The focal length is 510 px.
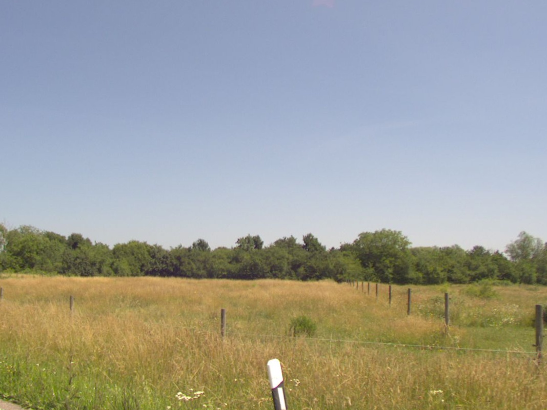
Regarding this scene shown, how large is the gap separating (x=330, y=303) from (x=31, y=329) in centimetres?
2047

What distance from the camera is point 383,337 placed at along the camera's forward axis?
65.0 feet

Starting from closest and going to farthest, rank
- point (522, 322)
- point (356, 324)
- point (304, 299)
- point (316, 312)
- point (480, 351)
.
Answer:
1. point (480, 351)
2. point (356, 324)
3. point (522, 322)
4. point (316, 312)
5. point (304, 299)

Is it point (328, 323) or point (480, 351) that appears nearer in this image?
point (480, 351)

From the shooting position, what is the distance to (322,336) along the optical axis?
2029cm

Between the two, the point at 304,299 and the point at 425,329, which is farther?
the point at 304,299

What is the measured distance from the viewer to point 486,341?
777 inches

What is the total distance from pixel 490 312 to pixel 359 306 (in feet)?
26.8

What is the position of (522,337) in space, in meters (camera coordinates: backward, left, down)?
(-20.99, -9.34, 4.98)

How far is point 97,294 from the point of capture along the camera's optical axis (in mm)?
35742

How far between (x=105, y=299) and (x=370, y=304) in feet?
59.5

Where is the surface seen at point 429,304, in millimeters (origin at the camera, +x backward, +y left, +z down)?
(-32597, -9304, 5912)

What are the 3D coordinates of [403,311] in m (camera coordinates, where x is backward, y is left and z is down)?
(-25.12, -6.02, 4.93)

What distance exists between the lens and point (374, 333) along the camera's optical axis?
2047 centimetres

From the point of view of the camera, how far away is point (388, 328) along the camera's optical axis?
21.5m

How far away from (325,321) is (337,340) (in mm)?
7218

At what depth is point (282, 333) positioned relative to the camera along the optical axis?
1975 cm

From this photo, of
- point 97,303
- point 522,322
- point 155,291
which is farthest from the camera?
point 155,291

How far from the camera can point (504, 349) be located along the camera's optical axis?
17340 mm

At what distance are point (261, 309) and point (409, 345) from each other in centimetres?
1494

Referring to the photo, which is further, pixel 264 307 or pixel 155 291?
pixel 155 291

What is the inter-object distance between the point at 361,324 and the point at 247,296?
69.8 ft

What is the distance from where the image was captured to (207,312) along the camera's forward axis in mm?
25451
